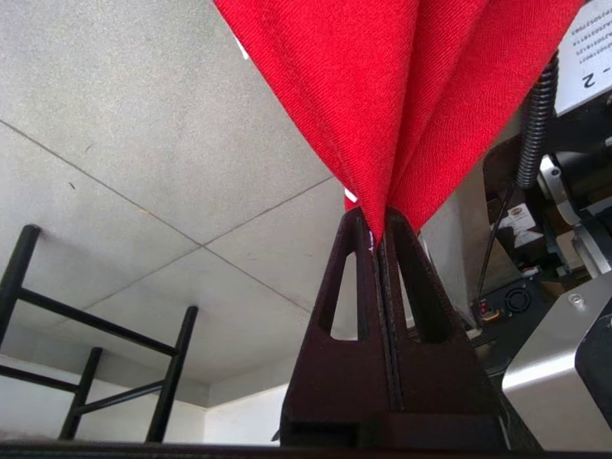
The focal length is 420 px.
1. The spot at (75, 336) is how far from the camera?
Approx. 1137 millimeters
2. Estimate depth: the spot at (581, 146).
Approx. 388 millimeters
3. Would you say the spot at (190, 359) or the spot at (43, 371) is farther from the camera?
The spot at (190, 359)
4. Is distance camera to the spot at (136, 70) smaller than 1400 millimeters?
Yes
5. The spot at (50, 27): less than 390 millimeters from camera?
No
